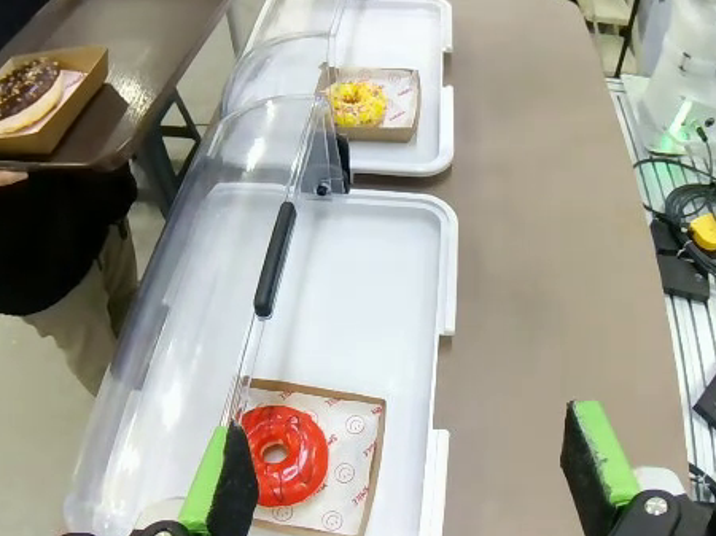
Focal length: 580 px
Q: Less than 50 centimetres between the lens and the yellow donut at column 357, row 104?
A: Nope
Q: Which one's further back, point column 61, row 150 or the red donut at column 285, row 454?
A: Between point column 61, row 150 and the red donut at column 285, row 454, the greater distance from the camera belongs to the red donut at column 285, row 454.
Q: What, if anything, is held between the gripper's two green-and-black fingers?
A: nothing
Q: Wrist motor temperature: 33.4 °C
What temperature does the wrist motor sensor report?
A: The wrist motor temperature is 33.4 °C.
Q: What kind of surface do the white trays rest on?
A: a brown tabletop
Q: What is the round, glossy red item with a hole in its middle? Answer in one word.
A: donut
Q: depth from camera for point column 664, row 164
A: The photo places point column 664, row 164 at a depth of 92 centimetres.
